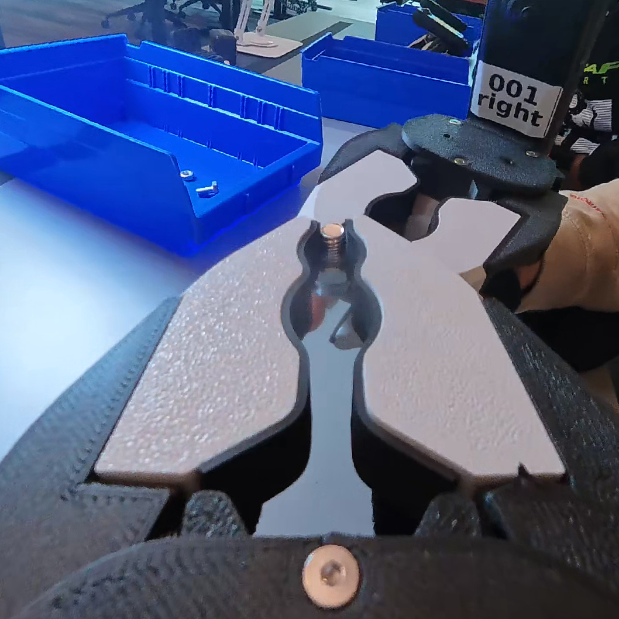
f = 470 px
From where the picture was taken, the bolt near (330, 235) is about 13.2 cm away.
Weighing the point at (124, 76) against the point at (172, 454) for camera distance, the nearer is the point at (172, 454).
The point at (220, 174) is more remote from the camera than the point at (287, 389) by 44.3 cm.
